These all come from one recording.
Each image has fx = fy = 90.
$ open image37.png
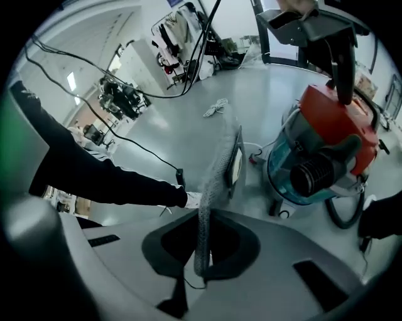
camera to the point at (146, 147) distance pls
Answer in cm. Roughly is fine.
97

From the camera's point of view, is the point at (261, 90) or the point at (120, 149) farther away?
point at (120, 149)

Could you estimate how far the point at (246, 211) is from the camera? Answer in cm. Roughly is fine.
41

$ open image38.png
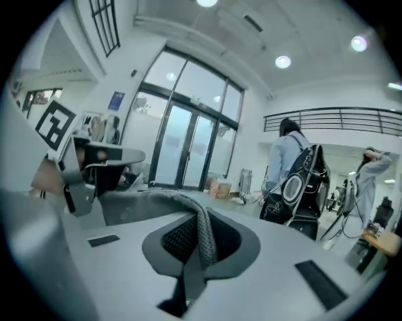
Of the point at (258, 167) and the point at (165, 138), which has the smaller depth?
point at (165, 138)

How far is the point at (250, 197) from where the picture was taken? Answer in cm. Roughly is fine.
322

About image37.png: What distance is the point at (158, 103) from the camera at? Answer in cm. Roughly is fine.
156

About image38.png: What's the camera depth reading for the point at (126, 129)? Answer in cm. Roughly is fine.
192

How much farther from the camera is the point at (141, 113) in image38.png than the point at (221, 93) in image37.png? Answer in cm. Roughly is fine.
106

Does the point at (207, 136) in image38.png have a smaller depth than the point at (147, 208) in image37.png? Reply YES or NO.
NO

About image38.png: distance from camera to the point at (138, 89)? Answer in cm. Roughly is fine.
181

